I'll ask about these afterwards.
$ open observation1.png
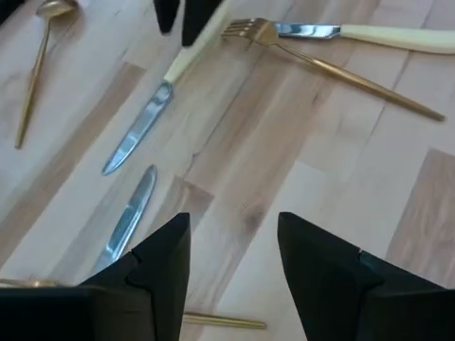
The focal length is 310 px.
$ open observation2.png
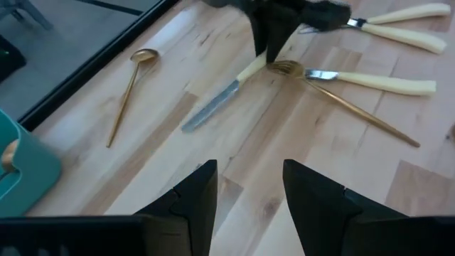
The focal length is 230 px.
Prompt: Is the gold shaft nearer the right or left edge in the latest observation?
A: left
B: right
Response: A

